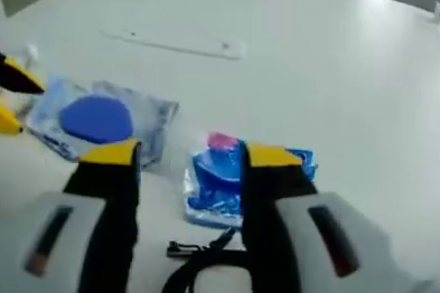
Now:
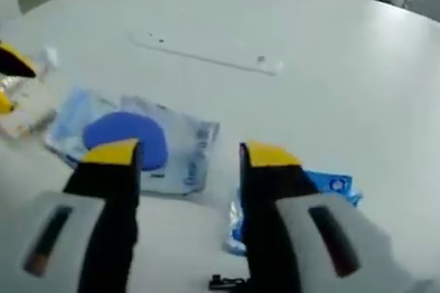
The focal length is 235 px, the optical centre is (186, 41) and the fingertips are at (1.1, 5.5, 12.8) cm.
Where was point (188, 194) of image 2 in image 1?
[147, 165]
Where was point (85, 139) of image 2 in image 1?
[61, 121]
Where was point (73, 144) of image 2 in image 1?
[50, 126]
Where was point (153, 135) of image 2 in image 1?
[121, 115]
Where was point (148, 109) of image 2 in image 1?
[116, 92]
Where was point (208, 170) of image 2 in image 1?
[165, 142]
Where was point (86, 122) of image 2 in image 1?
[61, 106]
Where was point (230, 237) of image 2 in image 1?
[185, 204]
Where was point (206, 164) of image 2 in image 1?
[164, 137]
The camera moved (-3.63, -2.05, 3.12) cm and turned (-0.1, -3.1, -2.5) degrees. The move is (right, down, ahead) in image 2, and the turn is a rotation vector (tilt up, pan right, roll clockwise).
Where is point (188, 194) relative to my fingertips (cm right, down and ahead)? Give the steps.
In image 1: (147, 165)
Lens distortion: too large to triangulate
Depth ≈ 20.1 cm
Right of the camera ≈ 0.2 cm
Down from the camera ≈ 15.5 cm
Offset = (right, down, depth) - fingertips = (0.2, 15.5, 20.1) - (1.1, 5.5, 12.8) = (-0.9, 10.0, 7.3) cm
Between the fingers? no
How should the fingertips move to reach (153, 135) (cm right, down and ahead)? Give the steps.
In image 1: (121, 115)
Lens distortion: too large to triangulate
Depth ≈ 26.7 cm
Right of the camera ≈ -4.0 cm
Down from the camera ≈ 11.5 cm
Offset = (right, down, depth) - fingertips = (-4.0, 11.5, 26.7) - (1.1, 5.5, 12.8) = (-5.1, 6.0, 13.9) cm
Between the fingers? no
